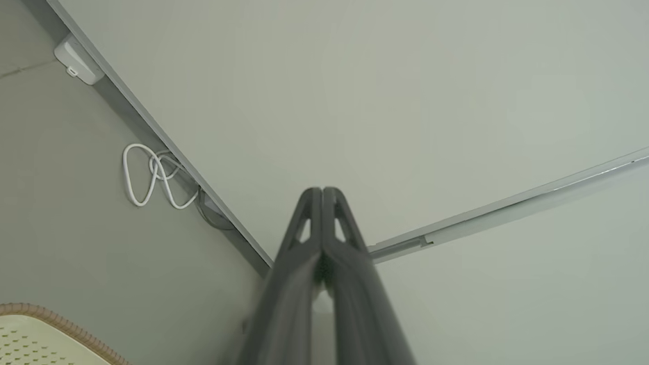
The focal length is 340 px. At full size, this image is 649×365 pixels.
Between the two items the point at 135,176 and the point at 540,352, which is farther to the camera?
the point at 540,352

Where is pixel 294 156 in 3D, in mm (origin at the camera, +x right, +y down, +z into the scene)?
(-67, -61, 777)

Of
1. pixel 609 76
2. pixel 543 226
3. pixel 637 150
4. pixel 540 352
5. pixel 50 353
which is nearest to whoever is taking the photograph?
pixel 50 353

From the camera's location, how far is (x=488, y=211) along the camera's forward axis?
842 millimetres

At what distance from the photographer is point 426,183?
803mm

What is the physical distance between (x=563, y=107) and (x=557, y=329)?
79.8cm

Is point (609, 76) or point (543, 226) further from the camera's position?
point (543, 226)

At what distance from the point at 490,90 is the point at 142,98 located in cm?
72.4

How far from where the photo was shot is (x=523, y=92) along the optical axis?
2.200 ft

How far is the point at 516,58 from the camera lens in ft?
2.084

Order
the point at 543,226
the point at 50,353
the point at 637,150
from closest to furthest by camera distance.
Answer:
the point at 50,353
the point at 637,150
the point at 543,226

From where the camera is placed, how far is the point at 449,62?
0.647 m

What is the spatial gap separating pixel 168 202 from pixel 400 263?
62.4 centimetres

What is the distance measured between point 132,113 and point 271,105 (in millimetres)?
353

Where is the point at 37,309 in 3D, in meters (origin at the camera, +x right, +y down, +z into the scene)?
(-0.296, 0.131, 0.347)

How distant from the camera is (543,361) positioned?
1.175 metres

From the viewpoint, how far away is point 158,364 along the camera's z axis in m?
0.621

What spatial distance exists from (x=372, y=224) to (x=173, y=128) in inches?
20.84

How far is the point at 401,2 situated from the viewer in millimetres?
593

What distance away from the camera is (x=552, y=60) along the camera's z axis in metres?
0.633

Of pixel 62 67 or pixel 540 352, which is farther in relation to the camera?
pixel 540 352

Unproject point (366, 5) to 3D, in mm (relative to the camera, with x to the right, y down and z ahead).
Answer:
(77, -319, 599)

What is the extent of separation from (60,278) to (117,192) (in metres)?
0.203
